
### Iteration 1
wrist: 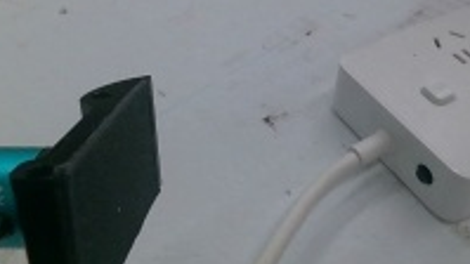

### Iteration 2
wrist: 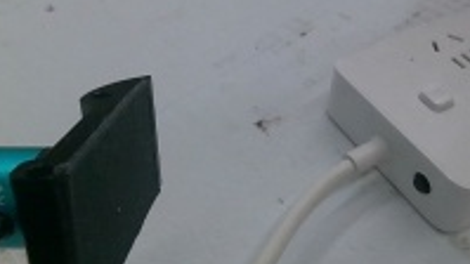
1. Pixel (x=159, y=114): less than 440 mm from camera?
yep
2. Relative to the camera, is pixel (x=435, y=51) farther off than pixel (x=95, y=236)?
yep
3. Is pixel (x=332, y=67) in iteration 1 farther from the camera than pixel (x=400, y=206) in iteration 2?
yep
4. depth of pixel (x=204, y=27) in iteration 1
about 305 mm
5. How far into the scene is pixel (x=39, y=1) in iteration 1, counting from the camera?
about 328 mm
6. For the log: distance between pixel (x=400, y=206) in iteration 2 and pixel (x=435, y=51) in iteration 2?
about 78 mm
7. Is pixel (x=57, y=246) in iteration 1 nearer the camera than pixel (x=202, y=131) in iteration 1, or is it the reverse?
pixel (x=57, y=246) in iteration 1
